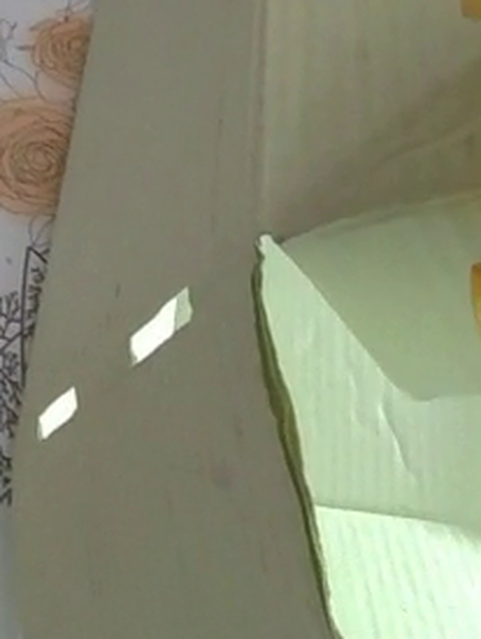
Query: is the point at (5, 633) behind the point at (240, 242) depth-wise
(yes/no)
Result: yes
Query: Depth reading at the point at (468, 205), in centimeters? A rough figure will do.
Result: 9cm
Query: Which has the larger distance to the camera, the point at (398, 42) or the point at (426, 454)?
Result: the point at (426, 454)
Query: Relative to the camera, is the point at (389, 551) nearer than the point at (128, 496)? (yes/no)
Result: no
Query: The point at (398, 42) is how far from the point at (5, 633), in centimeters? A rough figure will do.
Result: 14cm
